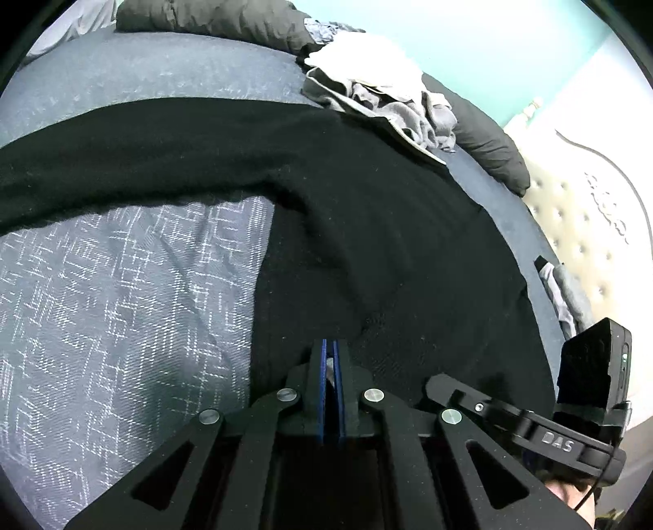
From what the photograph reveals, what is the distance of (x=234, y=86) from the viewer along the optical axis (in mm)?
249

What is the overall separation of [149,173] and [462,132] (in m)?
0.973

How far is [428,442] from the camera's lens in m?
0.064

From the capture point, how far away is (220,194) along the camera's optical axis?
151 mm

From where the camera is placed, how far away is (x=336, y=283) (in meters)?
0.158

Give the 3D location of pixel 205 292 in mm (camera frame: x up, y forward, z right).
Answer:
(-8, 127, -67)

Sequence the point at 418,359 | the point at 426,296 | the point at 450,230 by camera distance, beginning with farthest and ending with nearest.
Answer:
the point at 450,230 → the point at 426,296 → the point at 418,359

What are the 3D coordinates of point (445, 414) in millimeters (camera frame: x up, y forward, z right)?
(-45, 67, 39)

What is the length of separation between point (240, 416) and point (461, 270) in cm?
25.8

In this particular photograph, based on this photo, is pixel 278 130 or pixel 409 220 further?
pixel 409 220

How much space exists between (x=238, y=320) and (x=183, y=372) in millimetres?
43

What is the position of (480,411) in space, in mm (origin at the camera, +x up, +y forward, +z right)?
(-78, 112, 90)

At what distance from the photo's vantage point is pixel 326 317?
0.477ft

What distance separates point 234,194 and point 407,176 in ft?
0.796

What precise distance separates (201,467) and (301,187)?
0.165 meters

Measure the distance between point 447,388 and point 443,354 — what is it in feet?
0.132

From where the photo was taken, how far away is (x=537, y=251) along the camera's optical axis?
63.1 centimetres

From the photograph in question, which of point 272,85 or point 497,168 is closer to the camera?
point 272,85

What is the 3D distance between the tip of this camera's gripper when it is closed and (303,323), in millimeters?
18

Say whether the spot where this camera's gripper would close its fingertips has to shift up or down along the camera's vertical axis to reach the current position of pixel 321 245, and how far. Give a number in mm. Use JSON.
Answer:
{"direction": "up", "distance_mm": 56}

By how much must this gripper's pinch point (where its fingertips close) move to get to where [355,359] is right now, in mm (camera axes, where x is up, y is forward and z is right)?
(-12, 10, 16)

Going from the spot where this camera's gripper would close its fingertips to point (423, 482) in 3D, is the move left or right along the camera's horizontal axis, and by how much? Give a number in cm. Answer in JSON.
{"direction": "right", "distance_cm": 2.4}

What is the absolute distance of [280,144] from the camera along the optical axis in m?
0.182

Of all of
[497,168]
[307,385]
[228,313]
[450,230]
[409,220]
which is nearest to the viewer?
[307,385]

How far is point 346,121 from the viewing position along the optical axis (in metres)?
0.299

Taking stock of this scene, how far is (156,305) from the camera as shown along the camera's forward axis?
0.105m

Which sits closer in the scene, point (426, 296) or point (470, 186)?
point (426, 296)
